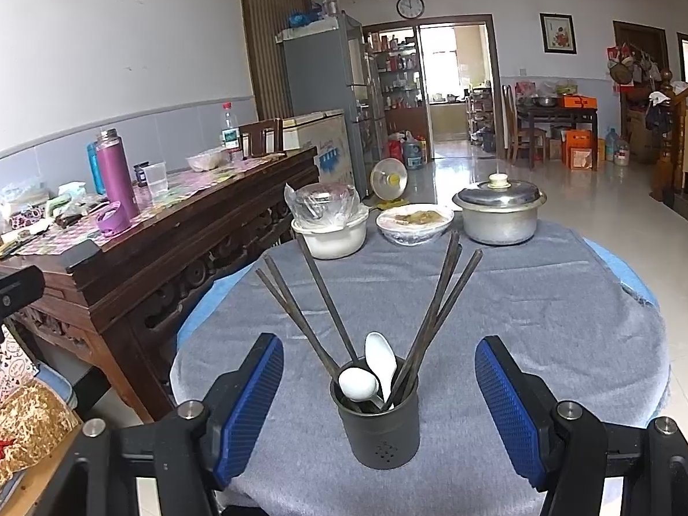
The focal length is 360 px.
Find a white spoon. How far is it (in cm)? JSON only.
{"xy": [358, 383], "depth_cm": 28.4}
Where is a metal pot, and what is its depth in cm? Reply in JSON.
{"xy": [500, 208], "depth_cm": 71.5}
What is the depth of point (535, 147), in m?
4.060
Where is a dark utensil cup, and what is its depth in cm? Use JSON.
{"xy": [384, 441], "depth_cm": 29.1}
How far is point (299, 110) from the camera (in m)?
3.154
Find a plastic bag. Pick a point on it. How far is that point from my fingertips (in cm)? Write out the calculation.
Where the fingertips would meet: pixel (379, 343), depth ≈ 12.9 cm
Plastic bag: pixel (317, 205), depth ≈ 76.6 cm
Ahead = object depth − fingertip depth = 76.6 − 12.9 = 63.7 cm
Right of the fingertips ≈ -13.0 cm
Down from the fingertips ≈ -12.1 cm
Distance = √(ahead² + right² + down²) = √(63.7² + (-13.0)² + (-12.1)²) = 66.1 cm
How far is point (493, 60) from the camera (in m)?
4.135
